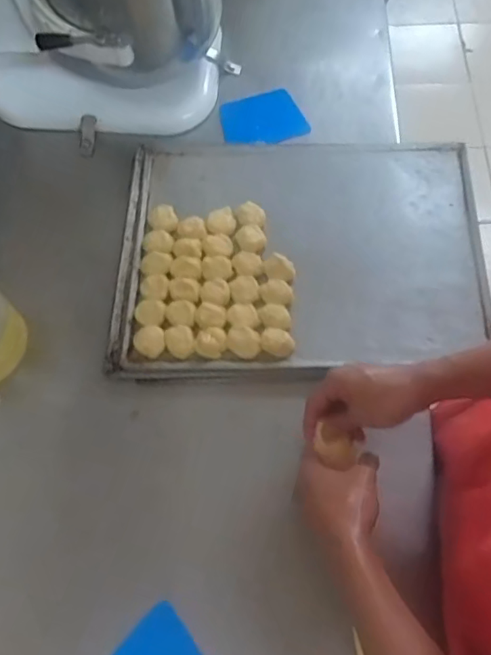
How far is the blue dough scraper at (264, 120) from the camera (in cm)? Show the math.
Endpoints: (222, 133), (302, 112)
True size: about 12.8 cm
Size in pixels = sqrt((302 - 222)^2 + (133 - 112)^2) = 83 px
Focal length: about 530 px
Distance from the camera = focal length * true size / size in pixels = 530 * 12.8 / 83 = 81.7 cm
